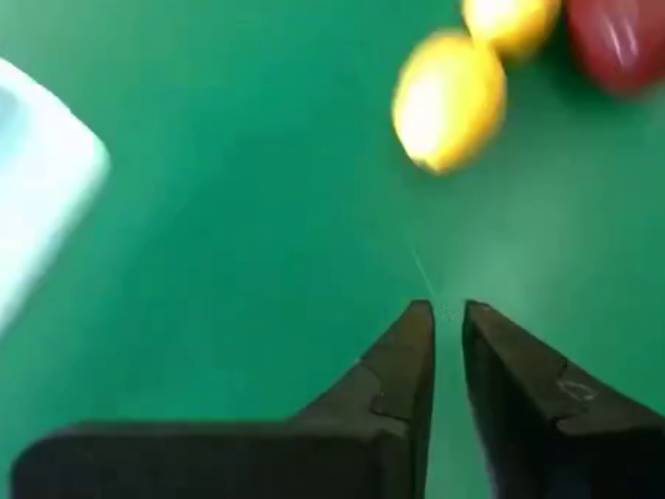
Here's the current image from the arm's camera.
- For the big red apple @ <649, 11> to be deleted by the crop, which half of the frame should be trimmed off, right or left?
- Right.
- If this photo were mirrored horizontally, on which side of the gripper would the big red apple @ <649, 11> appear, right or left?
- Left.
